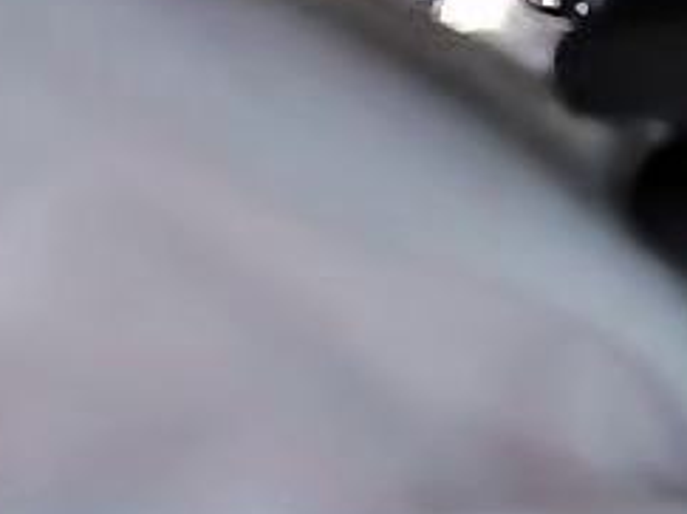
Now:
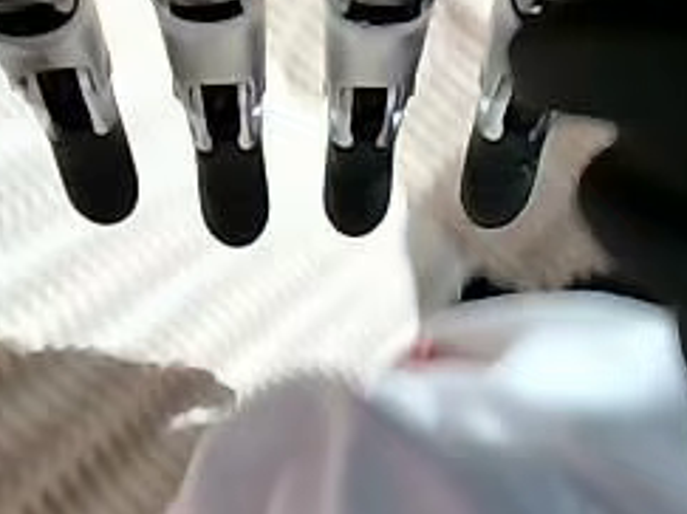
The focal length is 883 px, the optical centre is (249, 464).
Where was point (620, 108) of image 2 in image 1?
on the gripper
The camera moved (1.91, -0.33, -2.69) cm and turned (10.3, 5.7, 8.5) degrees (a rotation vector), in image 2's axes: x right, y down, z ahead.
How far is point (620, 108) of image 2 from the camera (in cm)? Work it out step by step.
Same point in image 1: it moves with the camera, so can't triangulate
Estimated depth ~ 5.6 cm
